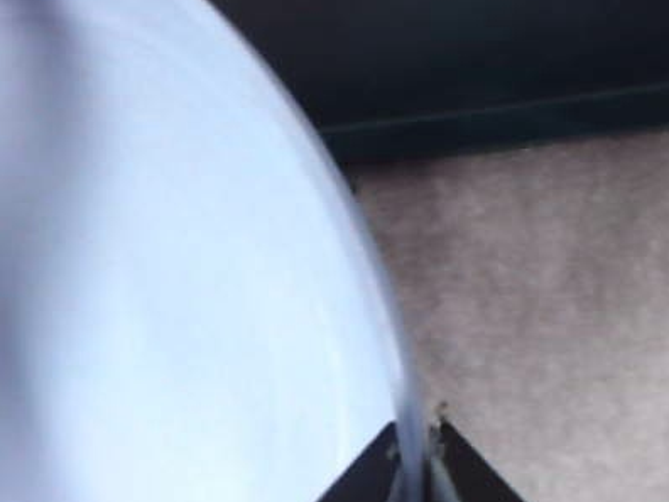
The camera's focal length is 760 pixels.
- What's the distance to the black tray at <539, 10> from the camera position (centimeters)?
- ~21 cm
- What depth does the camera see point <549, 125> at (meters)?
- ~0.21 m
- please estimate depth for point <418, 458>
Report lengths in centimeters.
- ~11 cm
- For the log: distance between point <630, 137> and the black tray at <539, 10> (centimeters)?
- ~4 cm
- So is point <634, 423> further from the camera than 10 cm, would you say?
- yes
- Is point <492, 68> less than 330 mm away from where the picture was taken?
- yes
